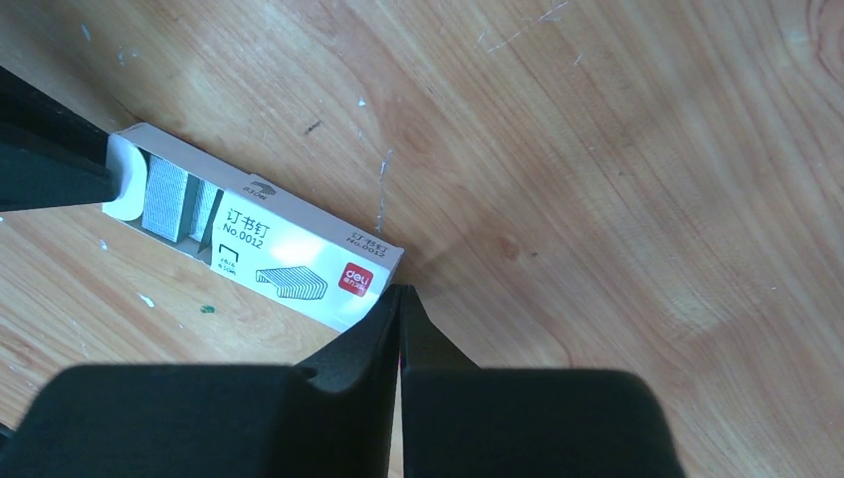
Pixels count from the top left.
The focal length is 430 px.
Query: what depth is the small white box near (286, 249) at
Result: roughly 12.7 centimetres
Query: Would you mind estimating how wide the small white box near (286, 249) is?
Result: roughly 3.2 centimetres
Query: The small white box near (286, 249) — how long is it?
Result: roughly 9.1 centimetres
